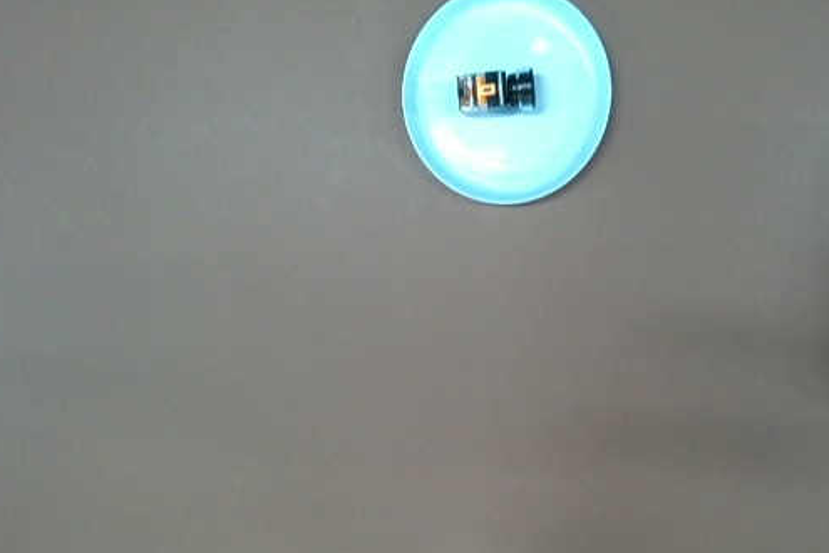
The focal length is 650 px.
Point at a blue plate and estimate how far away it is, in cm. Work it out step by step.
Position in the image: (511, 158)
Endpoints: (402, 93), (610, 93)
Size in pixels = 610 - 402 = 208 px
Real size ~ 18.5 cm
Depth = focal length * real size / size in pixels = 650 * 18.5 / 208 = 57.8 cm
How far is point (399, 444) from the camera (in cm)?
67.0
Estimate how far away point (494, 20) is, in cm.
56.8
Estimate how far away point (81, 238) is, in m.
0.656
